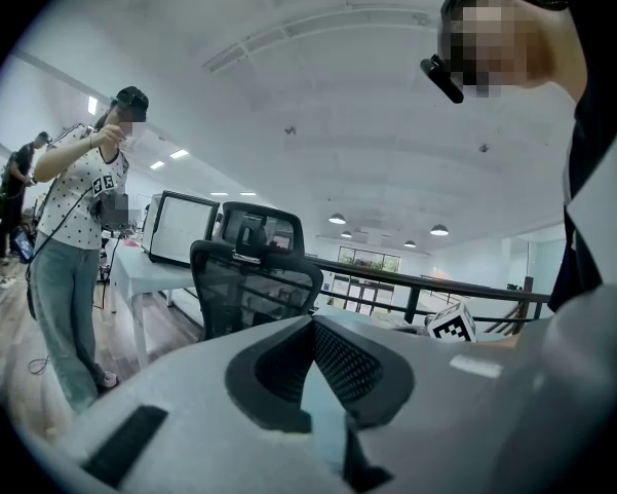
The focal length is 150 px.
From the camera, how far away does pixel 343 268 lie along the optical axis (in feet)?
3.570

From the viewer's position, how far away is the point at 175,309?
154.3 cm

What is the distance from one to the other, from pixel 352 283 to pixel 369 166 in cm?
617.8

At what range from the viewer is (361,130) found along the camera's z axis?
259.2 cm

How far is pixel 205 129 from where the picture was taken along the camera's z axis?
1.866m

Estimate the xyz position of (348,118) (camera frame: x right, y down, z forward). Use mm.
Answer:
(754, -2417, 2366)

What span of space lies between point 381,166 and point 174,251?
4395 mm

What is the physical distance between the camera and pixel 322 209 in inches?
230.45

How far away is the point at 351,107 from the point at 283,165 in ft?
7.809

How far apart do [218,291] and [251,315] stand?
0.166m

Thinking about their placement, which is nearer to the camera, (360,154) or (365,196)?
(360,154)

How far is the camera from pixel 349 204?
542.3 centimetres

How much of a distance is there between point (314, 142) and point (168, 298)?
4027 mm

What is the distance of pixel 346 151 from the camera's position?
332.5cm

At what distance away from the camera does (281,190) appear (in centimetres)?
440.0

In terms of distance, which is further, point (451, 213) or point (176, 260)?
point (451, 213)

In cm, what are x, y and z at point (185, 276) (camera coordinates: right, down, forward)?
(-71.9, 17.9, 76.6)

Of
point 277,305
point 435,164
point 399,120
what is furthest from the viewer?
point 435,164

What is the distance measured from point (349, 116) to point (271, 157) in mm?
2041

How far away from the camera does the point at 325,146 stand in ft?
10.799

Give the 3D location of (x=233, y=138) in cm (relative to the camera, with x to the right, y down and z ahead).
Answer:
(-140.9, -203.2, 237.9)

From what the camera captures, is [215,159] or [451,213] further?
[451,213]

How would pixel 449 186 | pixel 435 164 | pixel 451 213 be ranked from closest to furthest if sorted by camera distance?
pixel 435 164
pixel 449 186
pixel 451 213
